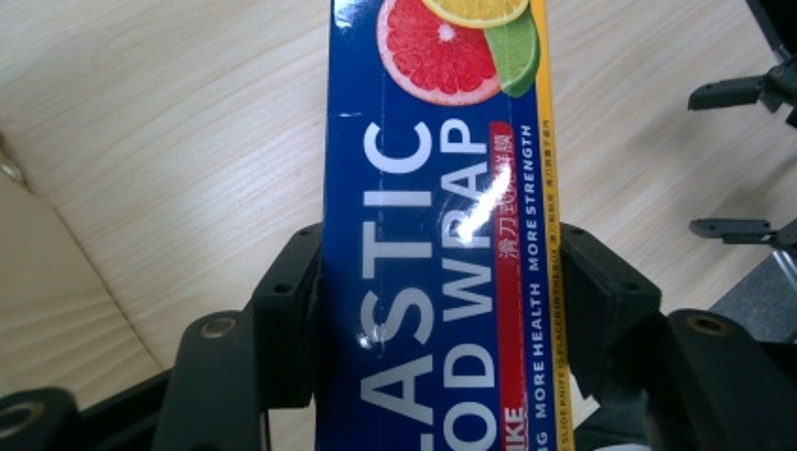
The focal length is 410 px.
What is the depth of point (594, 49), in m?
0.327
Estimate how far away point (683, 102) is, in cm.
34.5
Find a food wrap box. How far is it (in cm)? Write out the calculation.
Position in the image: (444, 373)
Edge pixels: (326, 225), (557, 225)
Size in pixels = 557 - 326 = 231 px
Actual size ≈ 5.1 cm
Distance = focal length × actual size / size in pixels = 410 × 5.1 / 231 = 9.1 cm
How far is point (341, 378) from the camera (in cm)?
8.3
